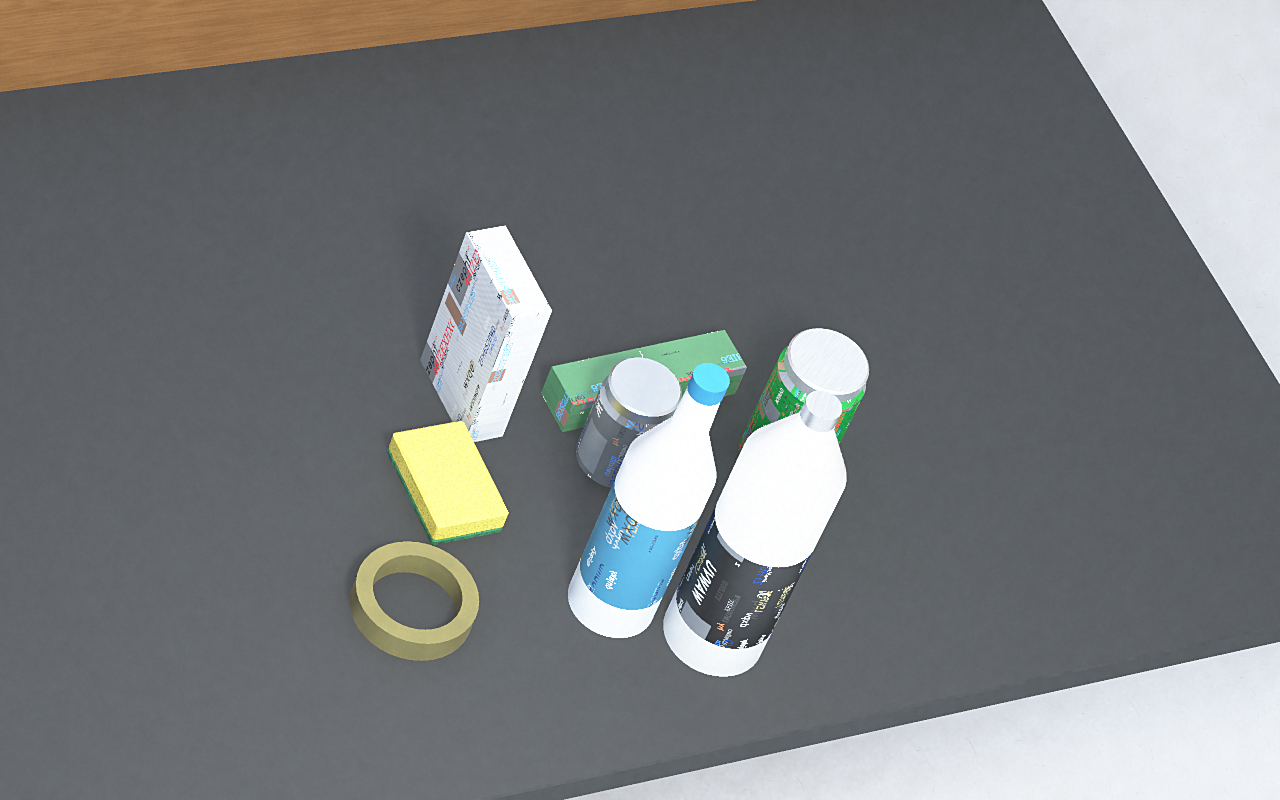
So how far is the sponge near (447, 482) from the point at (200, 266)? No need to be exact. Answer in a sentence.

The direct distance between the sponge near (447, 482) and the point at (200, 266) works out to 1 foot.

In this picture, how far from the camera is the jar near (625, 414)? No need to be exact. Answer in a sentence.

Seen from the camera, the jar near (625, 414) lies at a depth of 11 feet.

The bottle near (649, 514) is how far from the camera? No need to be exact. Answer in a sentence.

From the viewpoint of this photo, the bottle near (649, 514) is 10 feet away.

